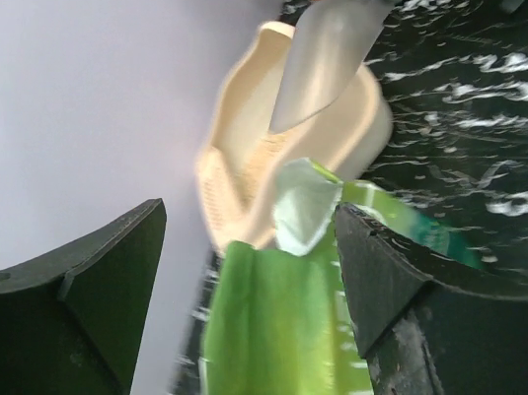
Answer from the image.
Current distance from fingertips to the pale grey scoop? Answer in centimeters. ~15.1 cm
